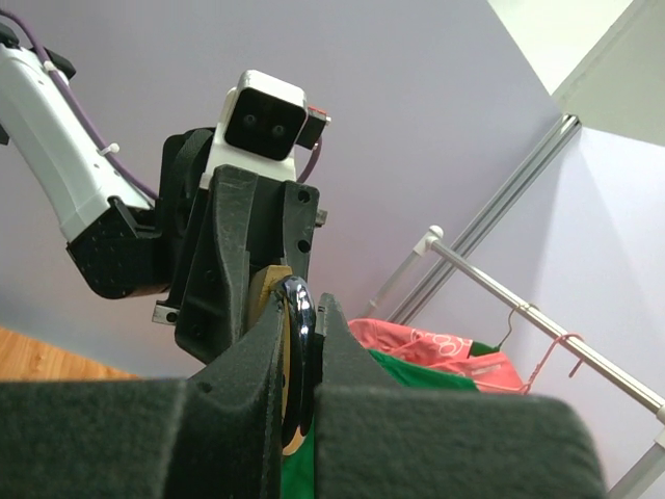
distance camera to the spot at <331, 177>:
86.8 cm
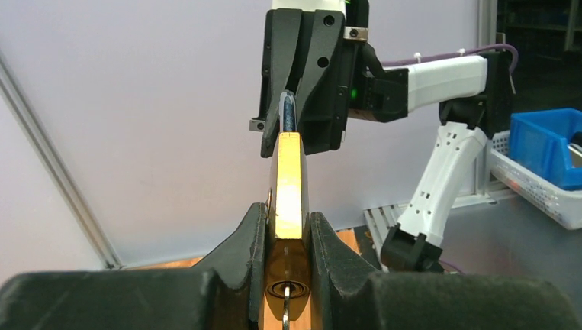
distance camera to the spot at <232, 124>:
77.4 cm
